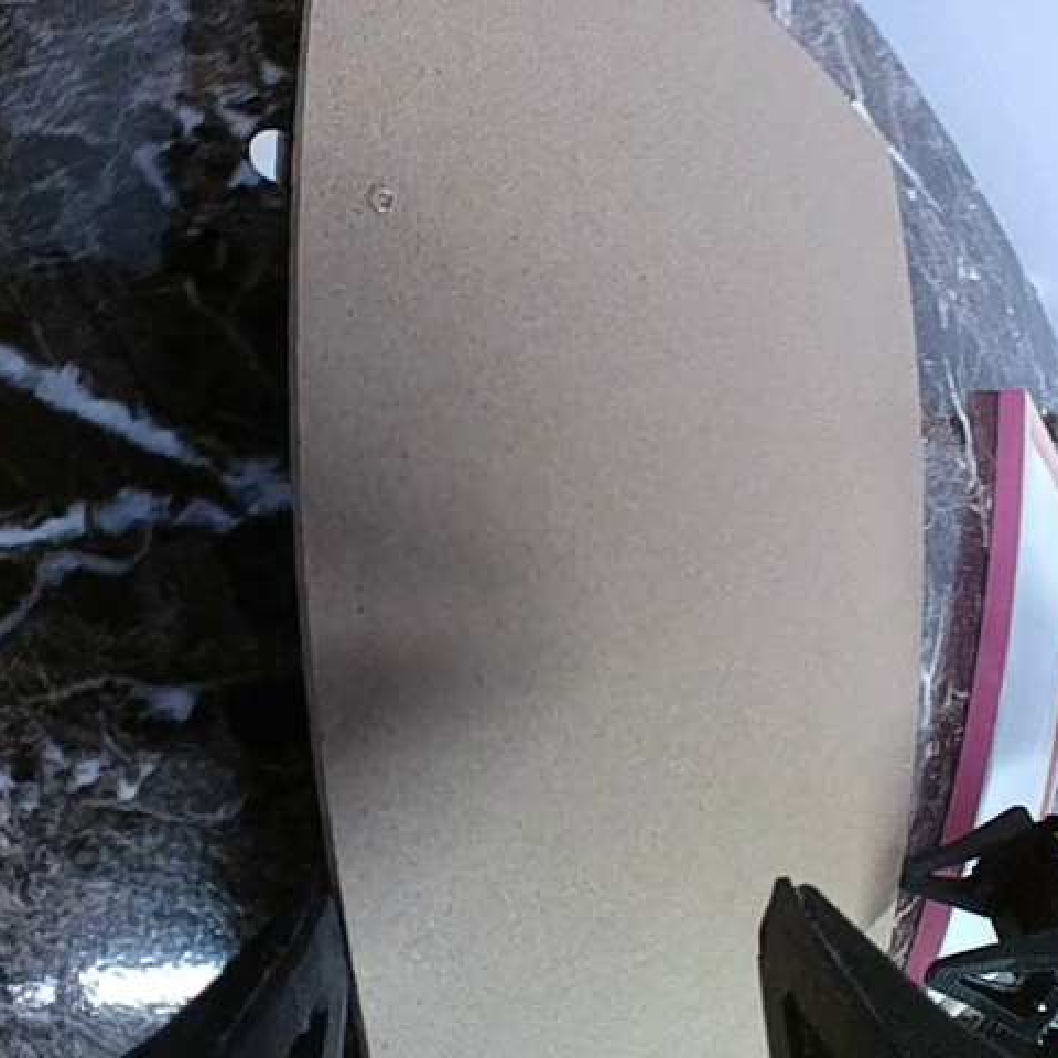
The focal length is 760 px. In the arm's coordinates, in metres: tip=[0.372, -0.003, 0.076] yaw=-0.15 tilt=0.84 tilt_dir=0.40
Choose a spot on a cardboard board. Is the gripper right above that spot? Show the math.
Cardboard board: pixel (609, 408)
Going straight down, the gripper lands at: (367, 828)
Gap right in the picture ≈ 0.066 m
Gap up in the picture ≈ 0.081 m
Picture right, in the arm's axes = (cos(yaw), sin(yaw)) = (cos(-0.15), sin(-0.15)) = (0.989, -0.149)
Picture up, in the arm's axes = (-sin(yaw), cos(yaw)) = (0.149, 0.989)
Move = gap right · picture right + gap up · picture up = 0.066 · (0.989, -0.149) + 0.081 · (0.149, 0.989) = (0.077, 0.070) m
Goal = tip + move = (0.372, -0.003) + (0.077, 0.070) = (0.449, 0.067) m
Distance to move = √(0.077² + 0.070²) = 0.104 m
Lined up (within 0.02 m)? 0.104 ≥ 0.02, so no
